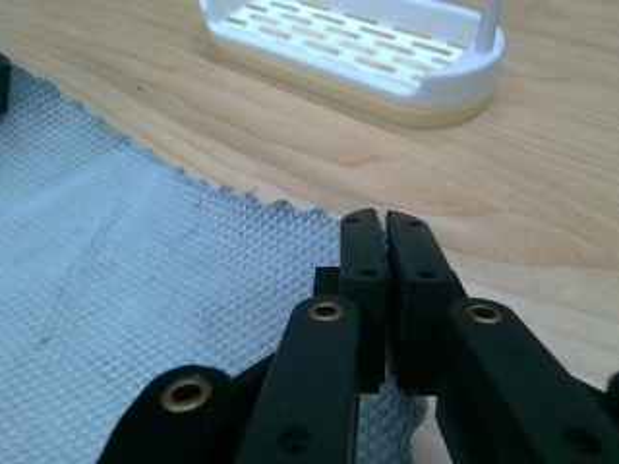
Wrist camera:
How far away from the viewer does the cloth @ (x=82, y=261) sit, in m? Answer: 0.151 m.
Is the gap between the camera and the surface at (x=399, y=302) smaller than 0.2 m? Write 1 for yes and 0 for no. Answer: 1
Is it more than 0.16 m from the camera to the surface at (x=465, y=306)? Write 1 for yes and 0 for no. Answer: 0
